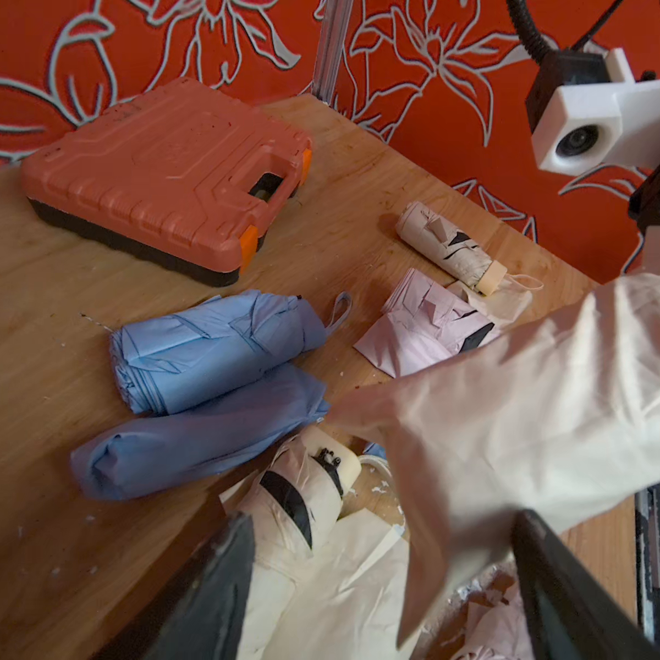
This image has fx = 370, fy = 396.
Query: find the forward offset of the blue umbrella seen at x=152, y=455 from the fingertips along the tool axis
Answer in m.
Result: 0.094
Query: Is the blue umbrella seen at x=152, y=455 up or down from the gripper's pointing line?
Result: down
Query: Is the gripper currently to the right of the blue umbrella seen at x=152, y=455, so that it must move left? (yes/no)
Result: yes
